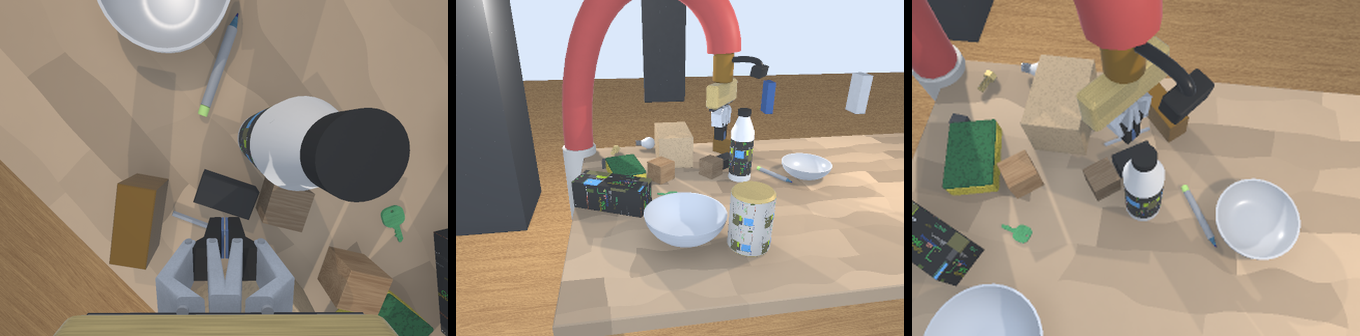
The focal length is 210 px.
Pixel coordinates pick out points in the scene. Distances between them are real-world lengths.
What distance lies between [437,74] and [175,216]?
1.060ft

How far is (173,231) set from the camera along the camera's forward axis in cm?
25.1

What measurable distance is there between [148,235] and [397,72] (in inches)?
12.05

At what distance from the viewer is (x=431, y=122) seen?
0.761 feet

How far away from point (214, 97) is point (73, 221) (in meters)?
0.22

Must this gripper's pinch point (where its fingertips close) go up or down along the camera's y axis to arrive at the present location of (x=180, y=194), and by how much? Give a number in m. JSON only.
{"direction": "up", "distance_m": 0.021}

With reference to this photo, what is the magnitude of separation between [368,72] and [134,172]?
0.28 metres

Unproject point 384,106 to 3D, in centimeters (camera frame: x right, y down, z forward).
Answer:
(17.4, -6.8, 22.8)

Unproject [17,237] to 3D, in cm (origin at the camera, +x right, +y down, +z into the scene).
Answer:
(-91.5, 30.9, 93.0)

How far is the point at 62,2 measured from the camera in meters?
0.21

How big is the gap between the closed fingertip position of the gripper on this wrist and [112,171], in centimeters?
14.9

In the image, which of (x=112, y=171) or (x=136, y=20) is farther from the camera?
(x=112, y=171)

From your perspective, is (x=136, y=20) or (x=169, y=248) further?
(x=169, y=248)

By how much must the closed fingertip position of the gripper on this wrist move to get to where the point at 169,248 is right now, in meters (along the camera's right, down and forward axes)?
(-0.067, 0.047, 0.081)

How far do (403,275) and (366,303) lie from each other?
0.09 metres

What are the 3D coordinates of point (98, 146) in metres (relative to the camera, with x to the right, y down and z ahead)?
(-0.139, -0.024, 0.232)

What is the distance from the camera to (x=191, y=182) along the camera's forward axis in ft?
0.79

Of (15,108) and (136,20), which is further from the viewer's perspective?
(15,108)

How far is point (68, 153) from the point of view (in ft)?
0.76

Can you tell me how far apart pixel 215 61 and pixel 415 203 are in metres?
0.28

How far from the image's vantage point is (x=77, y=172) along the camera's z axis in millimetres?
237

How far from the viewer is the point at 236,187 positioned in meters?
0.21

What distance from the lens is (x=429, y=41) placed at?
0.22 meters

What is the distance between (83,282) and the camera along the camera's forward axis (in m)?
0.97
